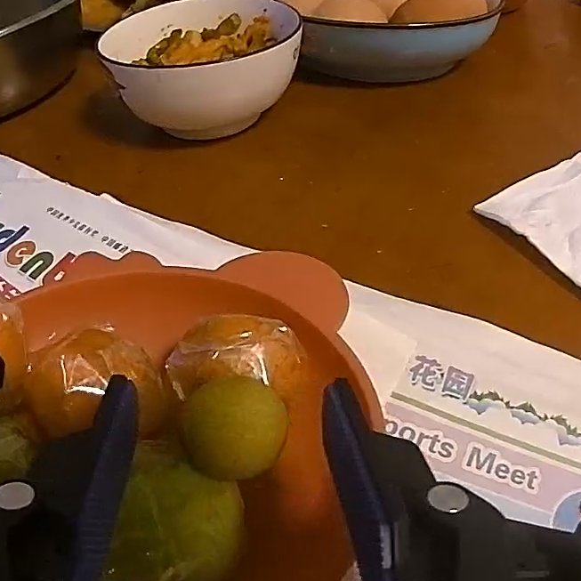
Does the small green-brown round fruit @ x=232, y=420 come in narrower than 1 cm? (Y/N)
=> N.
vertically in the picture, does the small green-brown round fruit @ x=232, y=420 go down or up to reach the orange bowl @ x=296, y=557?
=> Down.
